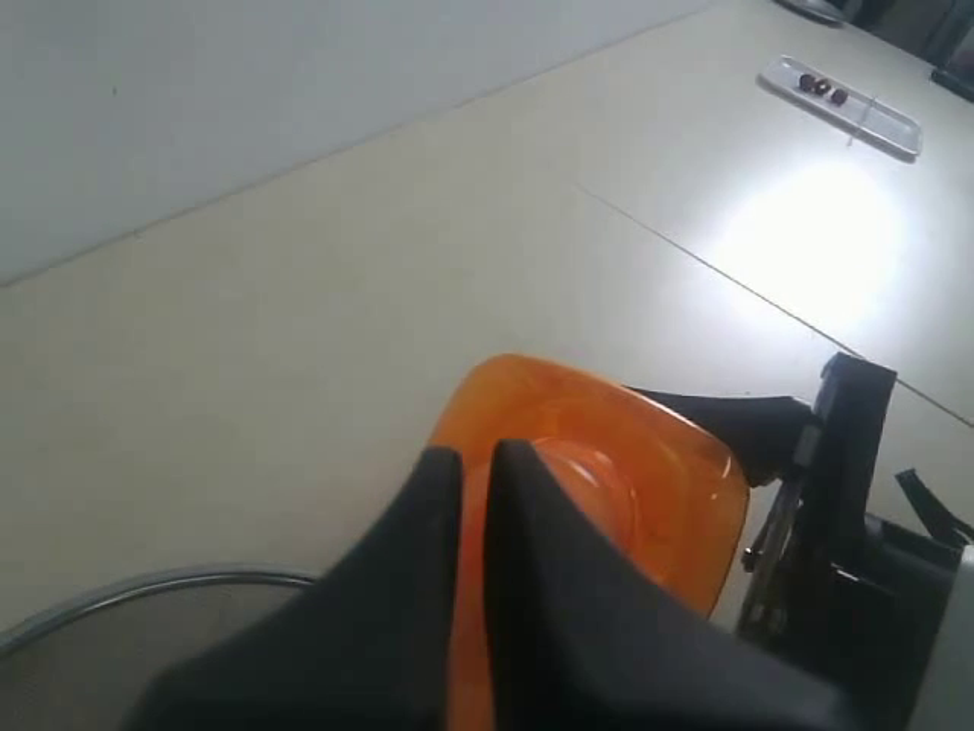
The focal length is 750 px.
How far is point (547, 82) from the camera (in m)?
0.798
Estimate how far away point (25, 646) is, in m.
0.217
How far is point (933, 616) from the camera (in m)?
0.191
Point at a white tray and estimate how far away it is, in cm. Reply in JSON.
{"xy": [868, 118], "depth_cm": 102.3}
